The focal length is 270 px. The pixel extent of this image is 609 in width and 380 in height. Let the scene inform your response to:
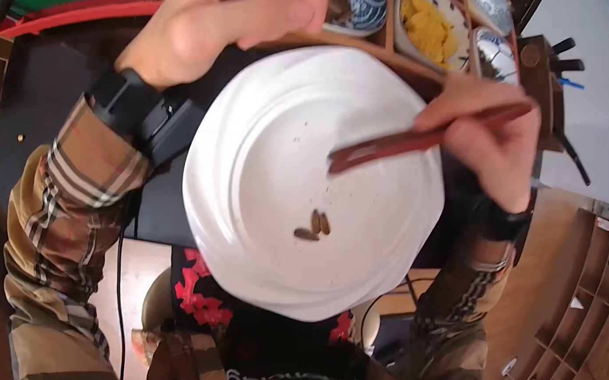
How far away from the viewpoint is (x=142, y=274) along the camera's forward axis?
35.39 inches

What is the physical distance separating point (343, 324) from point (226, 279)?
0.311 metres

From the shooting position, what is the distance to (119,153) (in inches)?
5.52

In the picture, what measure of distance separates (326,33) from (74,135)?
0.189 meters

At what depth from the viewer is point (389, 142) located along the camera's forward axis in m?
0.166

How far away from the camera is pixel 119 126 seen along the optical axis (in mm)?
134

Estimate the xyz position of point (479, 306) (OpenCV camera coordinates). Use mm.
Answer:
(218, 131, 252)

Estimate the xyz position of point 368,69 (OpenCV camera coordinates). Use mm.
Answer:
(52, -92, 191)

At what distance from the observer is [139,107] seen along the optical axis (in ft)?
0.461

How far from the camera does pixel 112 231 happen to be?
0.563 feet

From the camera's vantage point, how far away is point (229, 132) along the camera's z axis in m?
0.173

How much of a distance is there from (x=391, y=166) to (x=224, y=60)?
0.161 meters

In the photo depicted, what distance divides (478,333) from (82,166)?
0.449m

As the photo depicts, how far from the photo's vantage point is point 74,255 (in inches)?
5.65

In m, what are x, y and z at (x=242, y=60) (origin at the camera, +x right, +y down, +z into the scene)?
(-0.038, -0.087, 0.162)

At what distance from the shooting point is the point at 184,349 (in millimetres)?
252
